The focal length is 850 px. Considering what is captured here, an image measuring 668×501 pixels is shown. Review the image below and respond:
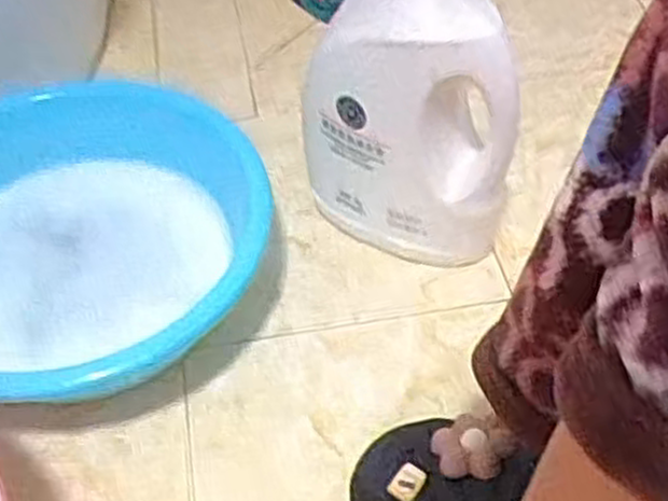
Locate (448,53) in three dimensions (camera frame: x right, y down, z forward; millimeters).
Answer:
(89, -153, 667)

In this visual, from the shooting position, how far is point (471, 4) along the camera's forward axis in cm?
66.9

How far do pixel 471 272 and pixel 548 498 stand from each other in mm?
499

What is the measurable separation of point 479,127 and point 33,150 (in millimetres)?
442

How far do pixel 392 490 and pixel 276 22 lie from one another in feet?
2.51

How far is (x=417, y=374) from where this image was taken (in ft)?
2.49

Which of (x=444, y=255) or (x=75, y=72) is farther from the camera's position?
(x=75, y=72)

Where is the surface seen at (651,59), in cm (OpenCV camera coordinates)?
(13.5, -8.1, 36.6)

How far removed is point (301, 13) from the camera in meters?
1.21

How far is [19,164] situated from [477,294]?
0.47 meters

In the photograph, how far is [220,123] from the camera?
2.774 feet

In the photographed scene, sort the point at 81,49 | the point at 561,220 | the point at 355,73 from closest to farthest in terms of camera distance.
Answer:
the point at 561,220
the point at 355,73
the point at 81,49

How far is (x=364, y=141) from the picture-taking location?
2.509 feet

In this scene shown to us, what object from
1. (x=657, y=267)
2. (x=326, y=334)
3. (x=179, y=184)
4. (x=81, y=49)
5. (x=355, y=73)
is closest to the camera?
(x=657, y=267)

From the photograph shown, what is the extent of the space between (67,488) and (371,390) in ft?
0.88

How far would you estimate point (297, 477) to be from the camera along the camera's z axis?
69.8 cm

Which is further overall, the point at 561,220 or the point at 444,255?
the point at 444,255

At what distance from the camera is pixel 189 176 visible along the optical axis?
870 mm

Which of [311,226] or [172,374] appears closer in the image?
[172,374]

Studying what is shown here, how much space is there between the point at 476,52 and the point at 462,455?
308 millimetres

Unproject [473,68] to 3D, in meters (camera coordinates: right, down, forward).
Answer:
(0.111, -0.145, 0.683)

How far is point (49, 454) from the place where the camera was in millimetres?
705

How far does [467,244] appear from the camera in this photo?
822 mm
